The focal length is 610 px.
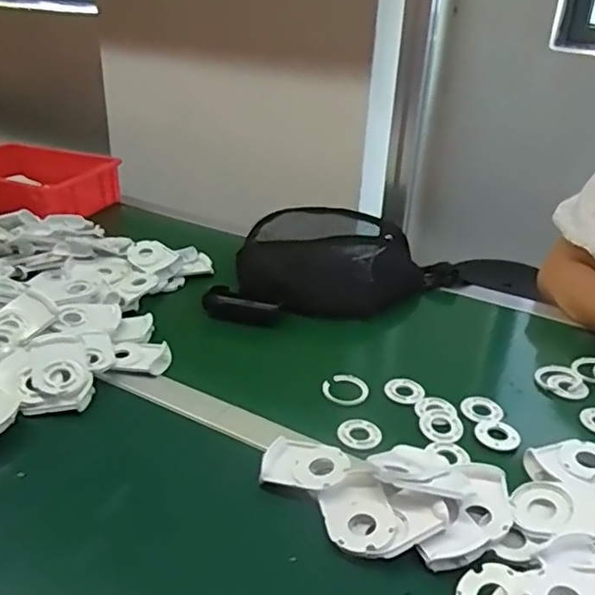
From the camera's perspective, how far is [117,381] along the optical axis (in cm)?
71.1

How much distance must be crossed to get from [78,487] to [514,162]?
1545 mm

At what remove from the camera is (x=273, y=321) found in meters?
0.858

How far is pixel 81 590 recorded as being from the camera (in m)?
0.473

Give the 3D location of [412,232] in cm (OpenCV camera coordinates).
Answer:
(37.3, -20.9, 199.8)

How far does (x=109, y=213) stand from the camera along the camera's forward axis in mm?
1265

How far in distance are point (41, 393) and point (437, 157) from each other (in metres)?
1.463

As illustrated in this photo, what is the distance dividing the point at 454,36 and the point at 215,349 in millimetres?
1172

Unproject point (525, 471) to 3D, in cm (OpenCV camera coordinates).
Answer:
(22.5, 17.2, 61.0)

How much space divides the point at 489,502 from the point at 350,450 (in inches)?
5.74

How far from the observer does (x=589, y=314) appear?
0.949 metres

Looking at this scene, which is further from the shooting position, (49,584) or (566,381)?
(566,381)

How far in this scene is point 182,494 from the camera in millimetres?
549

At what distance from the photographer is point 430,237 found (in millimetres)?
1962

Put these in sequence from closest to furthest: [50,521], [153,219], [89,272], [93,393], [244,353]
1. [50,521]
2. [93,393]
3. [244,353]
4. [89,272]
5. [153,219]

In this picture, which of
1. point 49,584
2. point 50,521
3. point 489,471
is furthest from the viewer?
point 489,471

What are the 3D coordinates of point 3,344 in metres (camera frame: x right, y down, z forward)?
(-0.345, 0.055, 0.710)

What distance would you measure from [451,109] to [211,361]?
1.233 m

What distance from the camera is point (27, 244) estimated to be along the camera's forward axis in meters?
0.932

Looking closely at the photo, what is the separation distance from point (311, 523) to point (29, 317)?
0.441 metres

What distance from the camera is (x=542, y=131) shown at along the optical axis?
1.670 m

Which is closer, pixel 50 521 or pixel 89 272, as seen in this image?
pixel 50 521

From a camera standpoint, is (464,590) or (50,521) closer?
(464,590)
